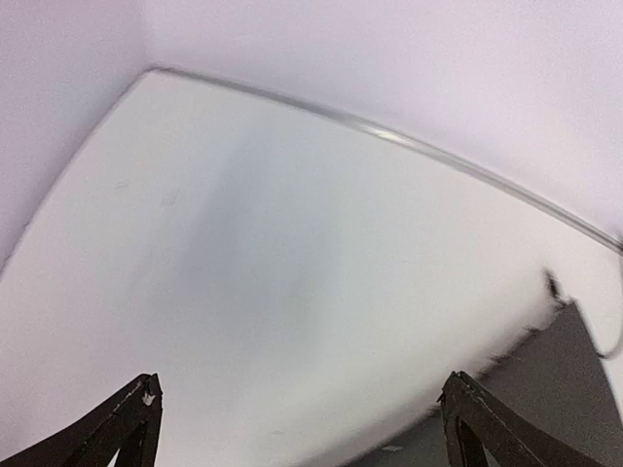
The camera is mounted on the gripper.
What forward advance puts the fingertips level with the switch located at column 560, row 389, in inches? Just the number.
4.0
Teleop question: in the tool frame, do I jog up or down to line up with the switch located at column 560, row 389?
down
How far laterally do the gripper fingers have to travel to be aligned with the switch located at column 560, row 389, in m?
right 0.291
